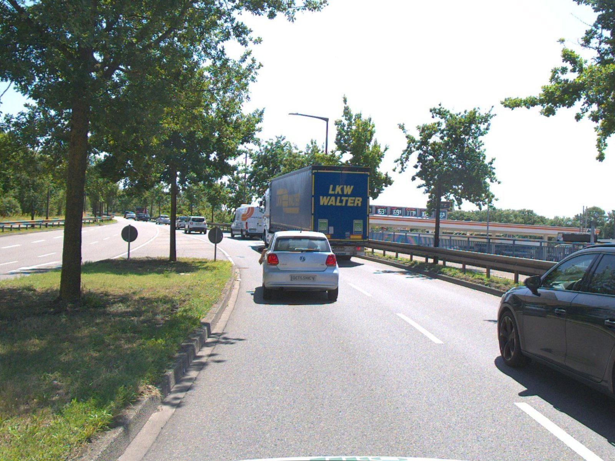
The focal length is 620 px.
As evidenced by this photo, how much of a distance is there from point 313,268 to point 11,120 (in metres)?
6.31

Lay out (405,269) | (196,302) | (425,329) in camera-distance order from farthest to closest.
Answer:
(405,269)
(196,302)
(425,329)

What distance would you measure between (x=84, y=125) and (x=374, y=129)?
26.5 meters

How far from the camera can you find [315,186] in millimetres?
25838

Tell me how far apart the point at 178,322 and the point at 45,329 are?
1.76 metres

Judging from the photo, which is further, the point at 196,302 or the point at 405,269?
the point at 405,269

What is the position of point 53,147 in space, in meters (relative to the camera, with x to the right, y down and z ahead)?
(-5.37, -1.68, 13.30)

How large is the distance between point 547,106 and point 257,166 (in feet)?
157

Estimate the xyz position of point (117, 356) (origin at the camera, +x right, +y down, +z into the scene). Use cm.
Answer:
(-200, 127, 662)

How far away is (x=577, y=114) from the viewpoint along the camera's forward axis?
42.0ft

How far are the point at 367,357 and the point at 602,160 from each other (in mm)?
8961

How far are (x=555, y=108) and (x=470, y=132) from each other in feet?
35.4

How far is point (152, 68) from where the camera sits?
1018 centimetres

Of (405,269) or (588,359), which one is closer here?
(588,359)

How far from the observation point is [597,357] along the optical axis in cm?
523

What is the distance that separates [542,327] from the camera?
6498mm

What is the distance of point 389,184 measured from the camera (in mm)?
37014

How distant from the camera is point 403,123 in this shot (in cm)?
2488

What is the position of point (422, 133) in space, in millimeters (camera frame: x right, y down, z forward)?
(4590, -3684, 24686)

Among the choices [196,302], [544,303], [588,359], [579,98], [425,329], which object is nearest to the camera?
[588,359]

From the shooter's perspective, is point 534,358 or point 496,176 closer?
point 534,358

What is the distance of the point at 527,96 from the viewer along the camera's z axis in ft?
42.6

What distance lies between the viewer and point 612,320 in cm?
498
